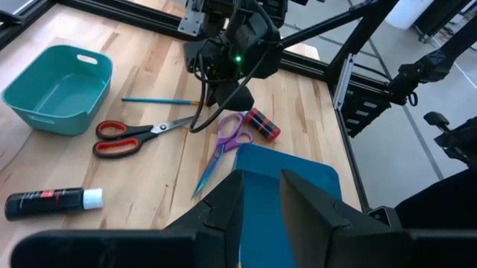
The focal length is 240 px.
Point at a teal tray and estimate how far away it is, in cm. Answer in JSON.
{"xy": [55, 94], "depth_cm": 41.5}
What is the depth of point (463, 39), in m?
0.593
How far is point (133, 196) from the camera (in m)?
0.359
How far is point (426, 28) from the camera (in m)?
3.499
